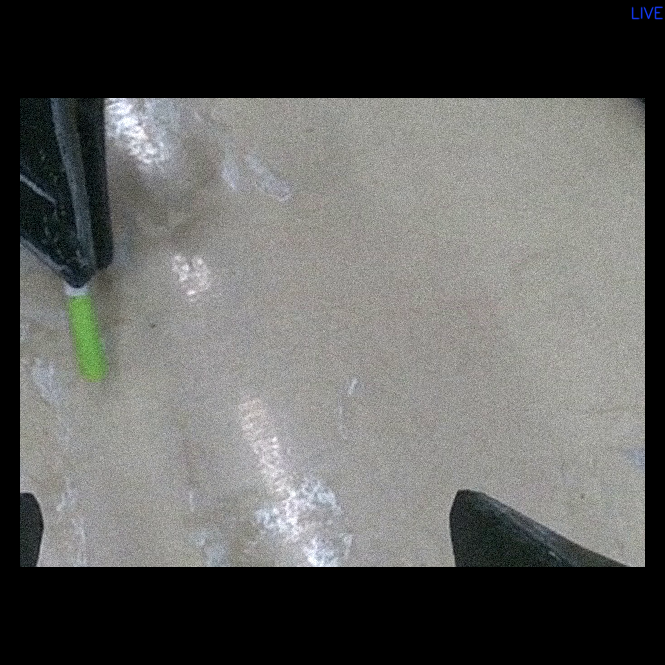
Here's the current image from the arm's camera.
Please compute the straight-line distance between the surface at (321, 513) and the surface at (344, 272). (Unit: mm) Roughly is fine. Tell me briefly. Looks like 125 mm.
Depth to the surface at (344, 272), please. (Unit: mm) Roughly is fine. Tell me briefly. Depth: 382 mm.
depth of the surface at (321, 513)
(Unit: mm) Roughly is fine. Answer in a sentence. Its depth is about 349 mm.
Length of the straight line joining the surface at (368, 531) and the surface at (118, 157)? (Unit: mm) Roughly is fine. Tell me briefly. Best guess: 232 mm.
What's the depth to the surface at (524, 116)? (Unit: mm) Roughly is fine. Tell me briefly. Roughly 424 mm from the viewpoint.
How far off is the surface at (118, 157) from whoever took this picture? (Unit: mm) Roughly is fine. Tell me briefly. Approximately 375 mm.
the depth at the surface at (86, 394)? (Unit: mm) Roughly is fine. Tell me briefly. 342 mm.
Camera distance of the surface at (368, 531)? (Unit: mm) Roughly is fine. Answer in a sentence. Its depth is about 351 mm.
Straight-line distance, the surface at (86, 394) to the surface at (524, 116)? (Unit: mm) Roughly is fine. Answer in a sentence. It's about 282 mm.
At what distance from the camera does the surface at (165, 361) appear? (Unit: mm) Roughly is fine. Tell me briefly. 353 mm from the camera.
